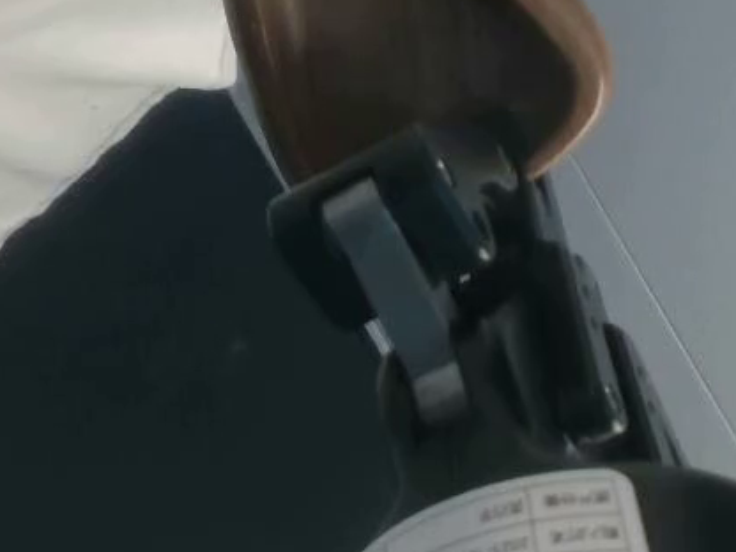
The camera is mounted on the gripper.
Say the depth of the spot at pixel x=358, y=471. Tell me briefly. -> Approximately 152 cm.
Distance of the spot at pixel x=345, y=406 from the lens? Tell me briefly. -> Around 152 cm.
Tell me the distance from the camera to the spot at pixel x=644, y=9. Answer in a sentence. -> That's 127 cm.
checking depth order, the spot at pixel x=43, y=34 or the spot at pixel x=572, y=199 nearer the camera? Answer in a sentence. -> The closer one is the spot at pixel x=43, y=34.
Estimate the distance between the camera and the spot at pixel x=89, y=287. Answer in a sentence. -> The spot at pixel x=89, y=287 sits about 130 cm away.
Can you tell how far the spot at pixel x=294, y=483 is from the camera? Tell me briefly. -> 146 cm or so.
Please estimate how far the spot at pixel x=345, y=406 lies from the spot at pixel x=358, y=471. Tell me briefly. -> Looks like 10 cm.
